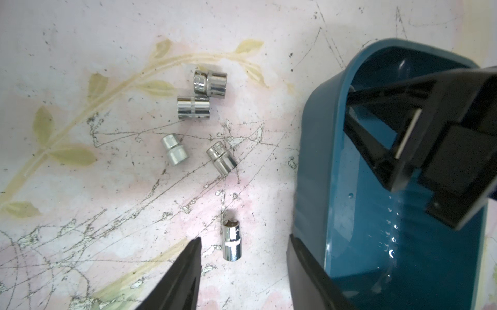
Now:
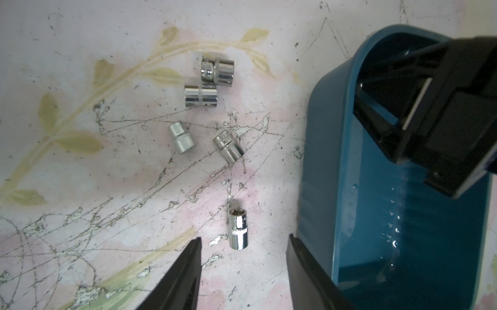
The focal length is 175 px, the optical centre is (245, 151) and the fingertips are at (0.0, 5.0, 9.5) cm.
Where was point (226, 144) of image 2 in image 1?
[220, 156]
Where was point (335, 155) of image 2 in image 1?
[326, 170]
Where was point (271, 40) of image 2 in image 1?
[265, 51]
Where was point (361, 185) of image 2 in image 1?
[358, 195]
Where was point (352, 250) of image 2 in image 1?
[348, 259]
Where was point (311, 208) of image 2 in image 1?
[304, 218]
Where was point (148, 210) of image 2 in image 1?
[141, 221]
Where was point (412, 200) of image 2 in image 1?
[409, 209]
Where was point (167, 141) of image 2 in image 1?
[160, 152]
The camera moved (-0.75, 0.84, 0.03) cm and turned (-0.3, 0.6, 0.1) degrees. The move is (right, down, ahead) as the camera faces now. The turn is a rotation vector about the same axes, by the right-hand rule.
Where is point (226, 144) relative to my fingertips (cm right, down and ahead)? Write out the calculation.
Match in image 1: (220, 156)
Lens distortion: small, but non-square pixels can throw off triangulation
Depth ≈ 14.7 cm
Right of the camera = (x − centre x) × depth / focal length = (226 − 245) × 14.7 / 175 = -1.6 cm
Down from the camera = (y − centre y) × depth / focal length = (144 − 151) × 14.7 / 175 = -0.6 cm
Offset = (right, down, depth) − fingertips = (-1.6, -0.6, 14.7) − (0.0, 5.0, 9.5) = (-1.6, -5.6, 5.2) cm
Between the fingers? no
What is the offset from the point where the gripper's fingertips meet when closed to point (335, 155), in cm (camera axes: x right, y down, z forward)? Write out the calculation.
Match in image 1: (326, 170)
Lens distortion: small, but non-square pixels can throw off triangulation
Depth ≈ 12.0 cm
Right of the camera = (x − centre x) × depth / focal length = (335 − 245) × 12.0 / 175 = 6.2 cm
Down from the camera = (y − centre y) × depth / focal length = (155 − 151) × 12.0 / 175 = 0.3 cm
Offset = (right, down, depth) − fingertips = (6.2, 0.3, 12.0) − (0.0, 5.0, 9.5) = (6.2, -4.7, 2.5) cm
Between the fingers? no
